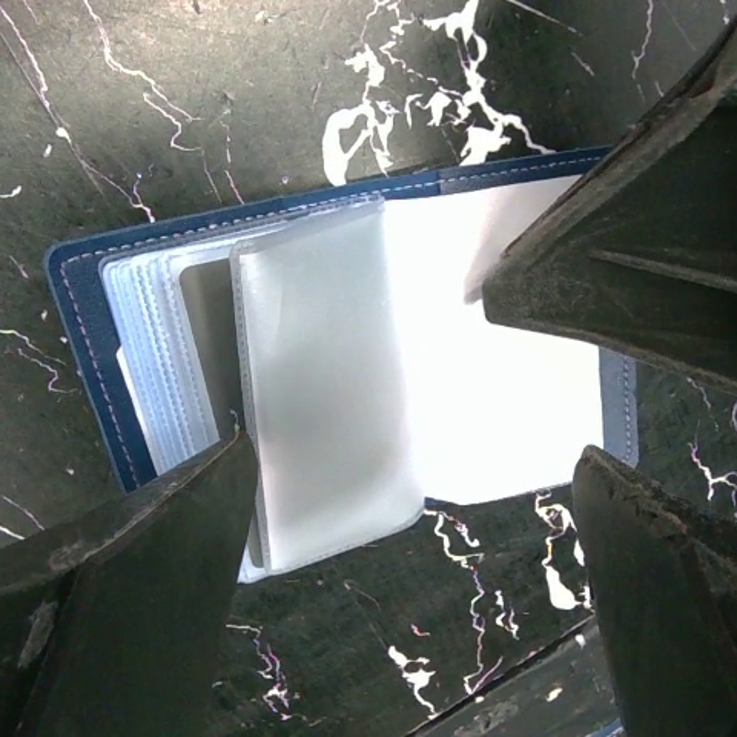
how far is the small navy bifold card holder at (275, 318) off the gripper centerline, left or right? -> left 3.2 centimeters
